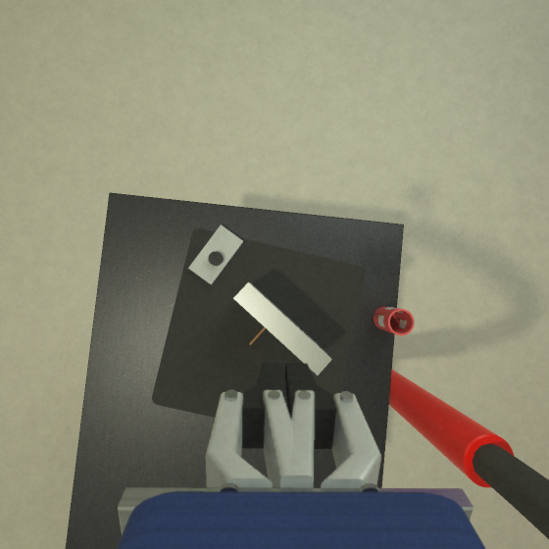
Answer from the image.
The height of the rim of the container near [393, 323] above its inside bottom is 6.5 cm.
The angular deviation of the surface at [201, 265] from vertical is 90 degrees.
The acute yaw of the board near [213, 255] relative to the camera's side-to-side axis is 54 degrees.
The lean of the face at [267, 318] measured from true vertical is 90 degrees.
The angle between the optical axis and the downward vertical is 3 degrees.
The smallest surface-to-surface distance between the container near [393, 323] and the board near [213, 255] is 26.3 cm.
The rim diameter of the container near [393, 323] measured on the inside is 3.5 cm.
